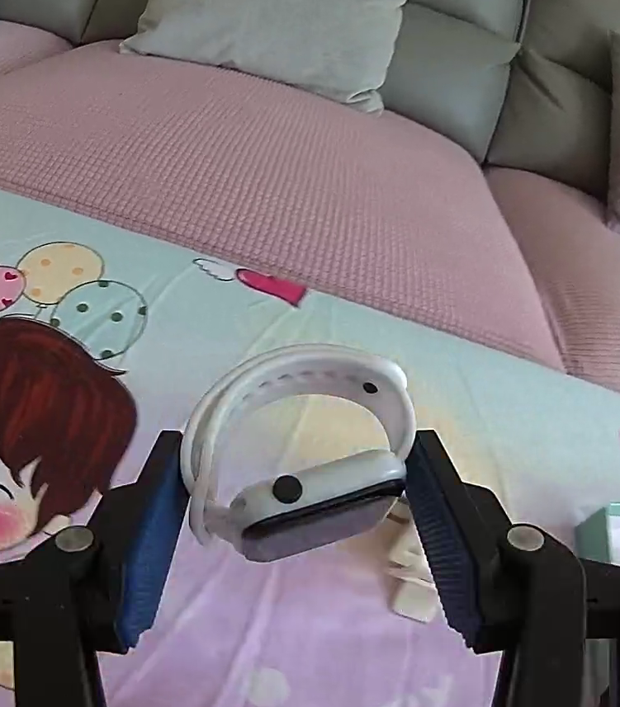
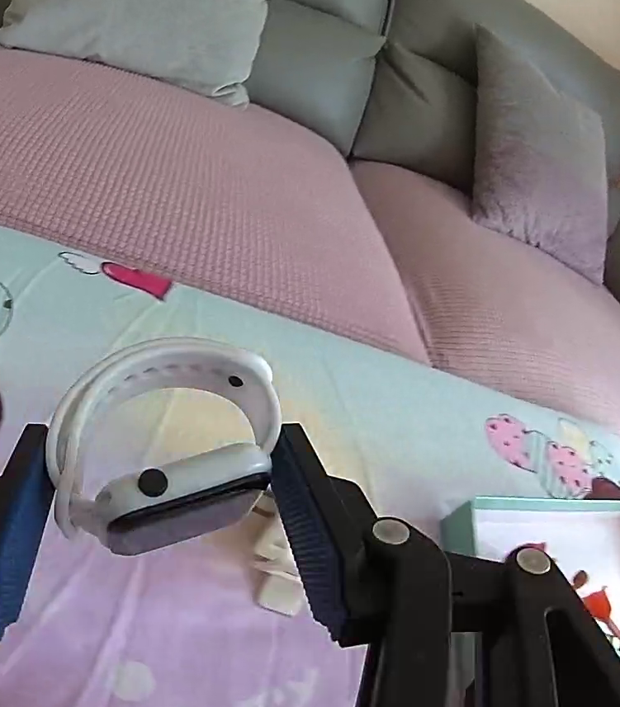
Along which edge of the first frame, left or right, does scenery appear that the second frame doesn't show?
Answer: left
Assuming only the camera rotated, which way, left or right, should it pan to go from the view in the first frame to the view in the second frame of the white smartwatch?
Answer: right
